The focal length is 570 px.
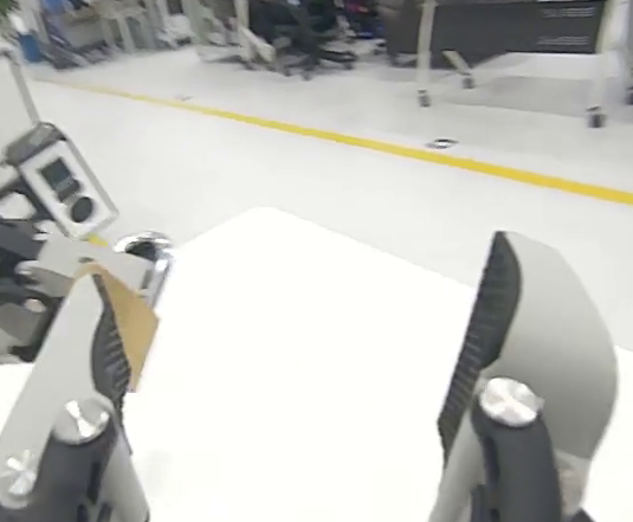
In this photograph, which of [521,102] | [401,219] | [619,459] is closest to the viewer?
[619,459]

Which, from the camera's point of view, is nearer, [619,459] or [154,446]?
[619,459]

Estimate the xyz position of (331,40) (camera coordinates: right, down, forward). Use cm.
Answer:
(18.5, -191.1, 488.0)

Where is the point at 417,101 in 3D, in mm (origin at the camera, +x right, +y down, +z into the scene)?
(634, -965, 3419)

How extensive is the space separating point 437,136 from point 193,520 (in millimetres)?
2723

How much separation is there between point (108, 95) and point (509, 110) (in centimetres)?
358.7

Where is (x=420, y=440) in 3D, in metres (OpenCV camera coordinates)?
(0.080, 0.129, 0.415)

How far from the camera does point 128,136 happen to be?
13.031ft

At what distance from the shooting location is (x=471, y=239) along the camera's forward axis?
2.015 metres

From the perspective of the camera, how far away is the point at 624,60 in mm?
2765

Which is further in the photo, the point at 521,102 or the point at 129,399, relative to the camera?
the point at 521,102

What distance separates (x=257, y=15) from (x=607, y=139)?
3193 mm

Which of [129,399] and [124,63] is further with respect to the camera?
[124,63]

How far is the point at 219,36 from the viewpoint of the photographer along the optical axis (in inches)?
204.08

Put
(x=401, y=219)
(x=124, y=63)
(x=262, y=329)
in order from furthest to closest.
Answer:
(x=124, y=63) → (x=401, y=219) → (x=262, y=329)

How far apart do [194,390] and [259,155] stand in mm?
2773

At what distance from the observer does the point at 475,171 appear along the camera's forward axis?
8.055 feet

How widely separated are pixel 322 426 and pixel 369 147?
261.4 centimetres

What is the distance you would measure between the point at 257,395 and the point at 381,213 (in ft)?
6.195

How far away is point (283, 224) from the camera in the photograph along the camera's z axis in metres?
0.750

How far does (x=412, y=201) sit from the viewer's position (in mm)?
2354

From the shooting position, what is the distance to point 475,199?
7.418 ft

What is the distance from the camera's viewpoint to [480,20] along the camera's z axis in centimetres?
303.3
